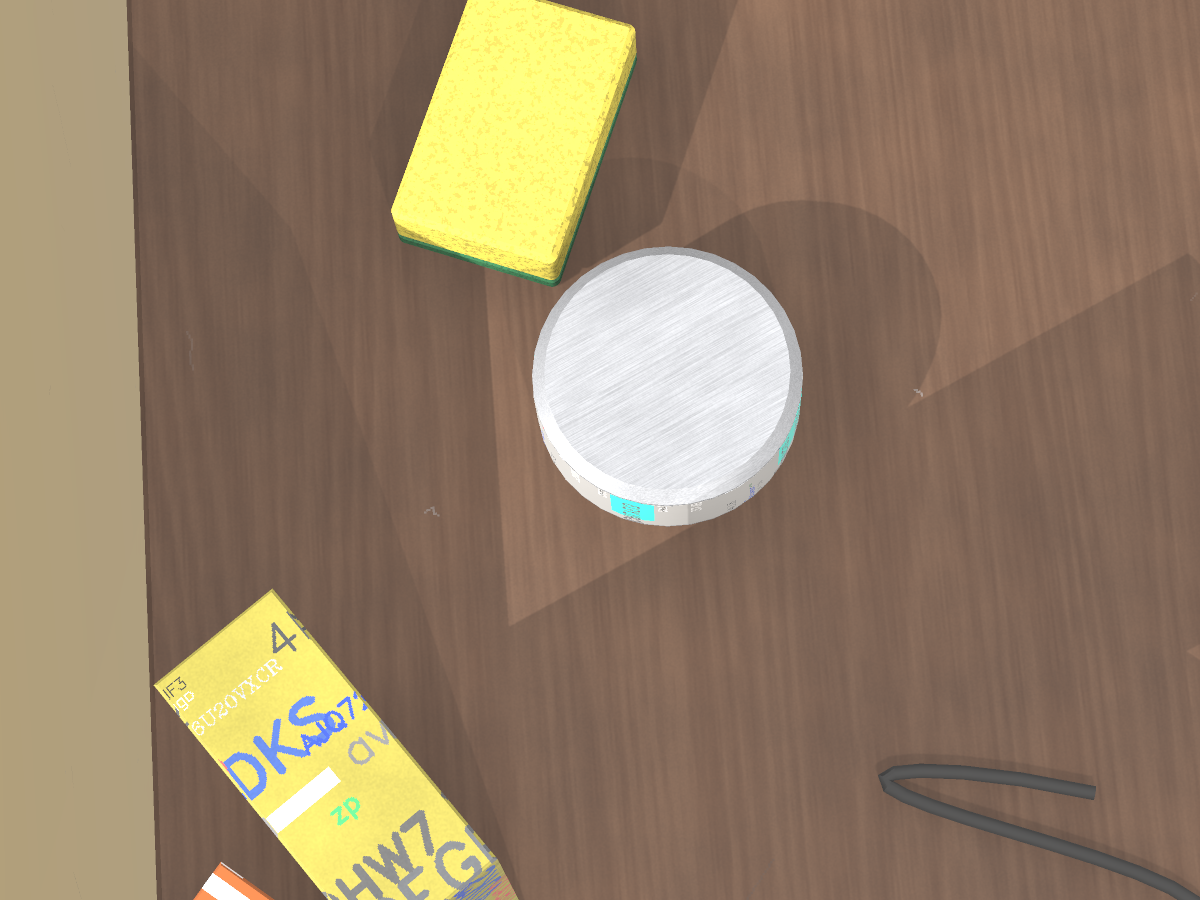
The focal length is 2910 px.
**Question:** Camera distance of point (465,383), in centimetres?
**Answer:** 94.9 cm

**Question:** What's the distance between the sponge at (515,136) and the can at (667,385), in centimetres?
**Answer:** 10.0 cm

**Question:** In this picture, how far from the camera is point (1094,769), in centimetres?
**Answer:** 90.8 cm

